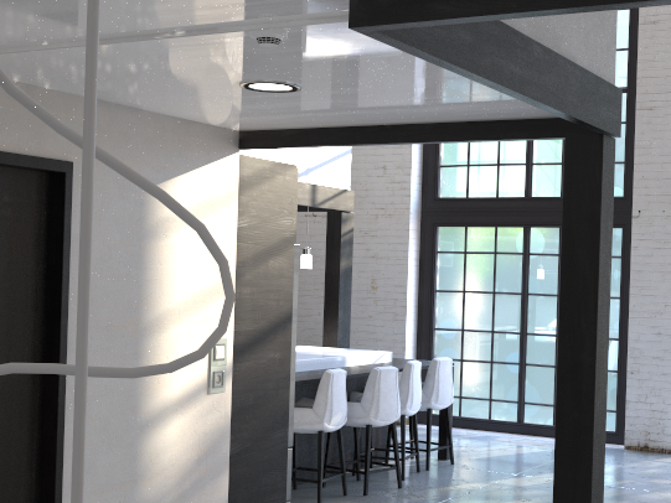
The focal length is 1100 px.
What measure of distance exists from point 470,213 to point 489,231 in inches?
10.9

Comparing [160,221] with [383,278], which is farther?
[383,278]

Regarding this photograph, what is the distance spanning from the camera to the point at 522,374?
11.5m

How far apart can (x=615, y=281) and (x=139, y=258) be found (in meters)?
7.33

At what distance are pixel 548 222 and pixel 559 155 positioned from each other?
714 mm

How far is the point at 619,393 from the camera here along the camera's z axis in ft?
35.9

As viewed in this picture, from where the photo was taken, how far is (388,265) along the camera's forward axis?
12094 mm

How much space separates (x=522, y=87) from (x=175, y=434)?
7.80ft

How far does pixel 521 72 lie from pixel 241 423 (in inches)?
106

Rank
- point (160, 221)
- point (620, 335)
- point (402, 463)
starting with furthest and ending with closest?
point (620, 335) → point (402, 463) → point (160, 221)

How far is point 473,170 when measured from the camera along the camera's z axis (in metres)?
12.0

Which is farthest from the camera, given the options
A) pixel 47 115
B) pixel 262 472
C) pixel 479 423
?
pixel 479 423

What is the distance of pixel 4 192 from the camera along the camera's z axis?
419 centimetres

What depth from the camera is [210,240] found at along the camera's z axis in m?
0.44

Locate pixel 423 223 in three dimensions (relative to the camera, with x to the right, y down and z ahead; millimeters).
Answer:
(980, -308, 12176)

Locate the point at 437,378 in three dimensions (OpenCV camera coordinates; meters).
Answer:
(0.86, 1.07, 9.23)

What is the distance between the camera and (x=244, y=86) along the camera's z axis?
4.00m

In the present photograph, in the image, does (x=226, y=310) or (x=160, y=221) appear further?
(x=160, y=221)

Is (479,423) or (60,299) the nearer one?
(60,299)

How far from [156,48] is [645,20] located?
8.26 meters

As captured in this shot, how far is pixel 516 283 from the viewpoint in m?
11.6

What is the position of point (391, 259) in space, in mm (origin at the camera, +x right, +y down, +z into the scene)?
(617, 90, 12086)

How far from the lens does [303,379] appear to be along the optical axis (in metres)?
7.74
